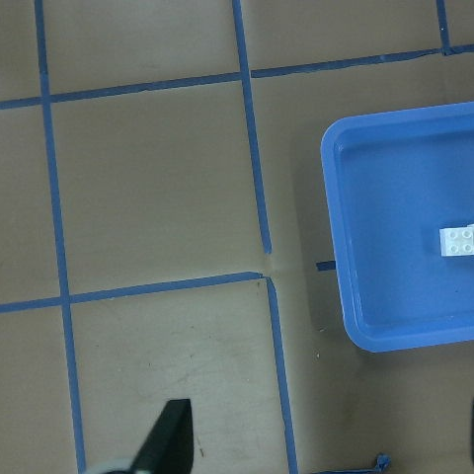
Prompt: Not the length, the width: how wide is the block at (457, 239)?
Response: 1.5 inches.

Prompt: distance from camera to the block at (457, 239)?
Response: 20.5 inches.

